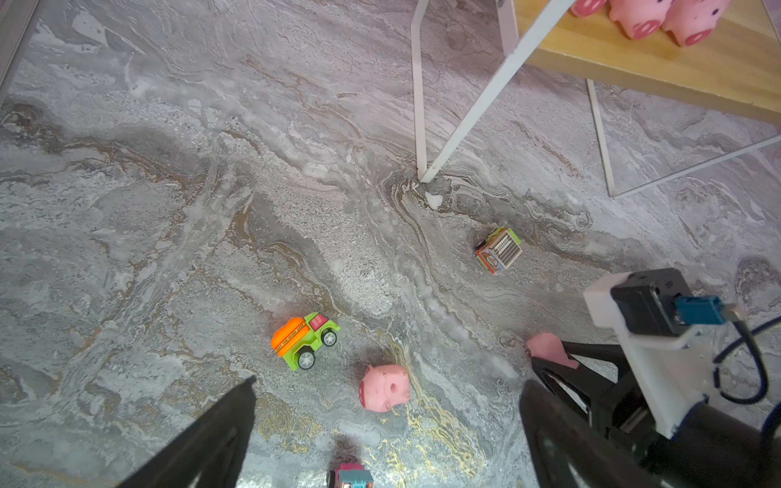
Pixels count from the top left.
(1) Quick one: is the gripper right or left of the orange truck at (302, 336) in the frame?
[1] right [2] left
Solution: 1
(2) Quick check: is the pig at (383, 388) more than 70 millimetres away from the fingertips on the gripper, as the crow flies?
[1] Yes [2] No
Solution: 1
